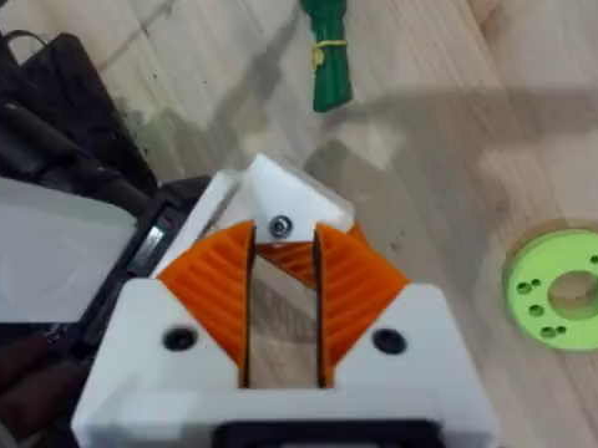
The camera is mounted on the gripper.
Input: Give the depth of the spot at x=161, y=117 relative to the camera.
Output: Approx. 39.3 centimeters.
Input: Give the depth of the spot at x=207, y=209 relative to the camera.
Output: Approx. 19.2 centimeters.
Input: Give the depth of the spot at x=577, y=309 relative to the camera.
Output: Approx. 34.5 centimeters.
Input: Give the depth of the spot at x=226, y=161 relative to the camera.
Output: Approx. 38.8 centimeters.
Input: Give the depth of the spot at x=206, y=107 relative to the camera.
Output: Approx. 38.2 centimeters.
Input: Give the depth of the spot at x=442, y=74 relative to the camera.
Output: Approx. 33.6 centimeters.
